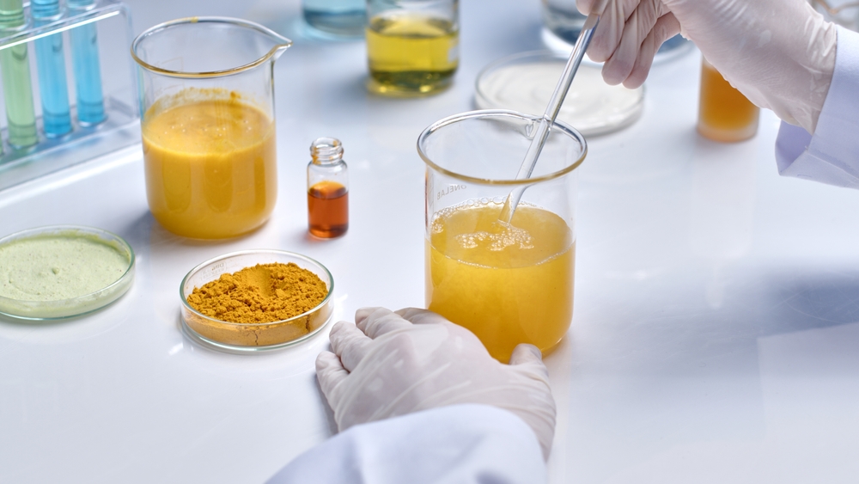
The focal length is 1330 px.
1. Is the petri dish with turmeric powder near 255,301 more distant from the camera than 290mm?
yes
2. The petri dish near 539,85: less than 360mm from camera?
no
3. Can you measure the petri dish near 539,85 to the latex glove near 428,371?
I'd say 337mm.
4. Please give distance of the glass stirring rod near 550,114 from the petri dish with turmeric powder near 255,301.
Roughly 157mm in a straight line.
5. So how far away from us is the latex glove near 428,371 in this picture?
Roughly 528mm.
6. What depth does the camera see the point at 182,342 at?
I'd estimate 603mm.
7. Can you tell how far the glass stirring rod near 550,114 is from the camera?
It's about 596mm away.
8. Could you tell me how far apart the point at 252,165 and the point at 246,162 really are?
I get 5mm.
